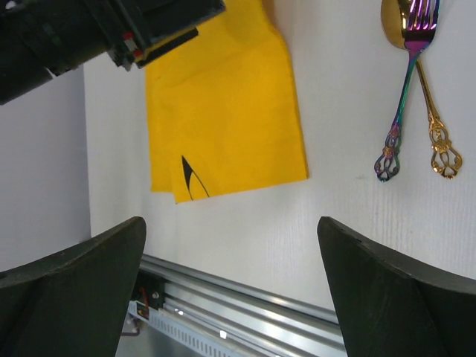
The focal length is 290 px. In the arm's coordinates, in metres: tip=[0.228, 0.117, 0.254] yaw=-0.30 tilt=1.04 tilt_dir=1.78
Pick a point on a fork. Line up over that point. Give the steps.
Fork: pixel (420, 22)
Spot straight below the gripper: (365, 195)
Gap right in the image ≈ 0.055 m
Gap up in the image ≈ 0.179 m
Image right, in the arm's axes = (cos(yaw), sin(yaw)) = (cos(-0.30), sin(-0.30)) = (0.955, -0.296)
Image up, in the arm's axes = (-sin(yaw), cos(yaw)) = (0.296, 0.955)
Move = gap right · image right + gap up · image up = 0.055 · (0.955, -0.296) + 0.179 · (0.296, 0.955) = (0.106, 0.155) m
New position = tip + move = (0.228, 0.117) + (0.106, 0.155) = (0.334, 0.272) m
Distance to move = √(0.106² + 0.155²) = 0.188 m
Lined up already (within 0.02 m)? 0.188 ≥ 0.02, so no
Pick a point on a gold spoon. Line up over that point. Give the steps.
Gold spoon: pixel (447, 160)
Spot straight below the gripper: (365, 195)
Gap right in the image ≈ 0.079 m
Gap up in the image ≈ 0.040 m
Image right, in the arm's axes = (cos(yaw), sin(yaw)) = (cos(-0.30), sin(-0.30)) = (0.955, -0.296)
Image up, in the arm's axes = (-sin(yaw), cos(yaw)) = (0.296, 0.955)
Move = gap right · image right + gap up · image up = 0.079 · (0.955, -0.296) + 0.040 · (0.296, 0.955) = (0.087, 0.015) m
New position = tip + move = (0.228, 0.117) + (0.087, 0.015) = (0.315, 0.132) m
Distance to move = √(0.087² + 0.015²) = 0.088 m
Lined up already (within 0.02 m)? 0.088 ≥ 0.02, so no
